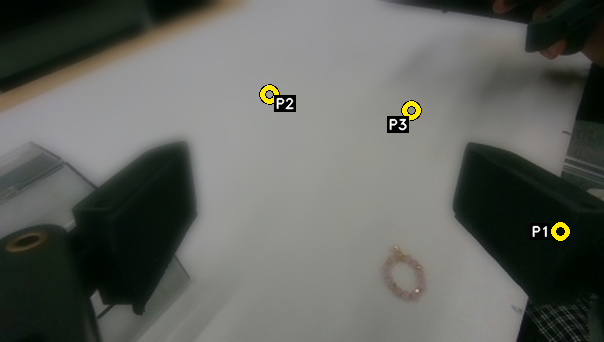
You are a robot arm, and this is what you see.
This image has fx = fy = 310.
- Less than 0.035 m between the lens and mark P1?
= No.
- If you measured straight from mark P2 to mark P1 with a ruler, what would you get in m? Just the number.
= 0.313
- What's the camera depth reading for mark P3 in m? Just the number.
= 0.310
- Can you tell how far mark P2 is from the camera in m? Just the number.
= 0.347
